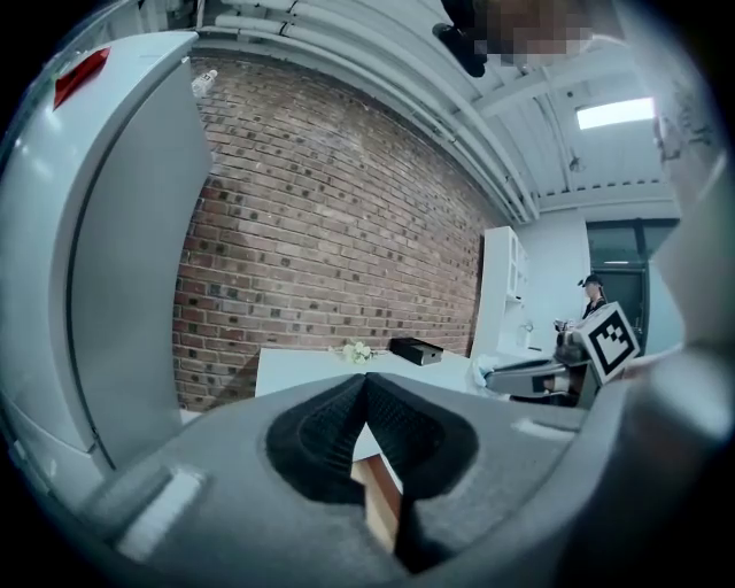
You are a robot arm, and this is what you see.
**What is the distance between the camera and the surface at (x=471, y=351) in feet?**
approx. 5 ft

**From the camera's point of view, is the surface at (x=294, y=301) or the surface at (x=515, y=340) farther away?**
the surface at (x=515, y=340)

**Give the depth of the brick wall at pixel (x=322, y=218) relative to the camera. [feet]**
approx. 3 ft

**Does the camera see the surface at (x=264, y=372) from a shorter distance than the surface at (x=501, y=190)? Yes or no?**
yes

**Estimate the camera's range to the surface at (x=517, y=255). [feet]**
approx. 5 ft

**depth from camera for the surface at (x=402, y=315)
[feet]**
approx. 4 ft

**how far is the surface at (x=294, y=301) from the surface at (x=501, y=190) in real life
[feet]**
approx. 8 ft

